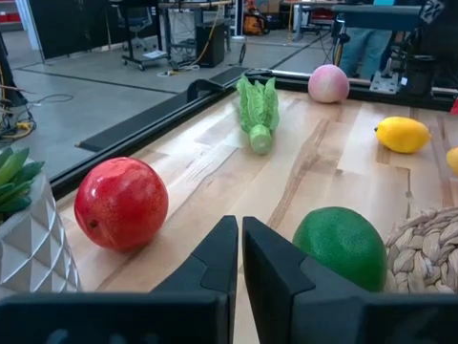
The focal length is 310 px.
Edge to edge, how wide is the red apple at column 123, row 197? I need it in centimeters. Number only. Answer: 7.8
How far from the camera would you say the red apple at column 123, row 197 is? I need it in centimeters. Number only. Answer: 25.2
How far away from the viewer does the green lime at column 337, row 237 sit? I need it in centimeters. Number only. Answer: 21.3
